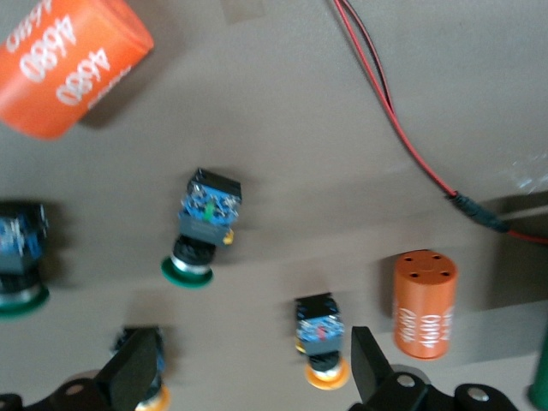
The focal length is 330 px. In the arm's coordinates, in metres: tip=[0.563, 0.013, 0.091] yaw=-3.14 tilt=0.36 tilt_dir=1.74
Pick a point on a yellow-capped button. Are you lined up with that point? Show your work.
Yellow-capped button: pixel (320, 342)
Where the gripper would land: (254, 232)
Offset right in the picture ≈ 0.050 m
Offset up in the picture ≈ -0.090 m
Picture right, in the arm's axes = (cos(yaw), sin(yaw)) = (cos(-3.14), sin(-3.14)) = (-1.000, -0.002)
Picture up, in the arm's axes = (-sin(yaw), cos(yaw)) = (0.002, -1.000)
Move = offset right × picture right + offset up × picture up = 0.050 × (-1.000, -0.002) + (-0.090) × (0.002, -1.000) = (-0.050, 0.090) m
Target = tip + move = (0.563, 0.013) + (-0.050, 0.090) = (0.513, 0.103) m
Distance to move = √((-0.050)² + 0.090²) = 0.103 m
Lined up (within 0.02 m)? 0.103 ≥ 0.02, so no
